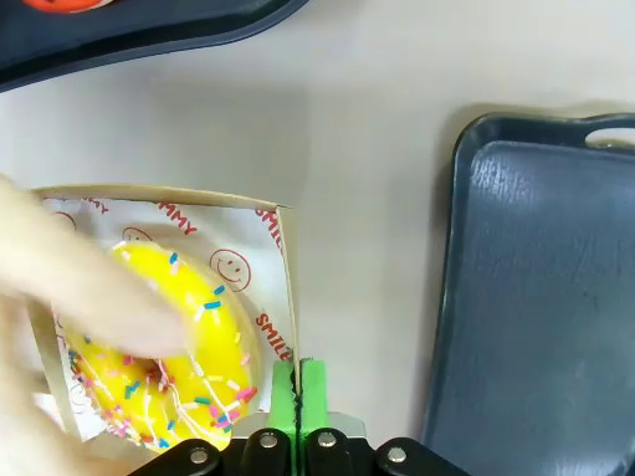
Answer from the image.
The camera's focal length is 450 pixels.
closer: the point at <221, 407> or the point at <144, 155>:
The point at <221, 407>
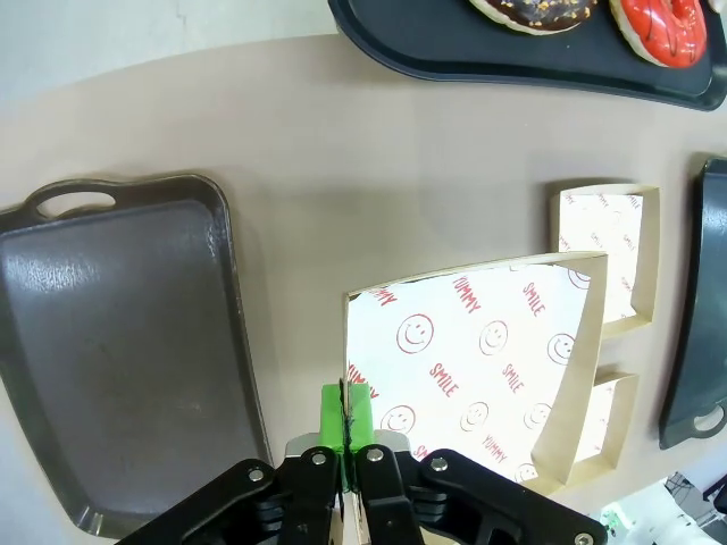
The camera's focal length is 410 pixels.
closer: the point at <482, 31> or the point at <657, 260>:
The point at <482, 31>
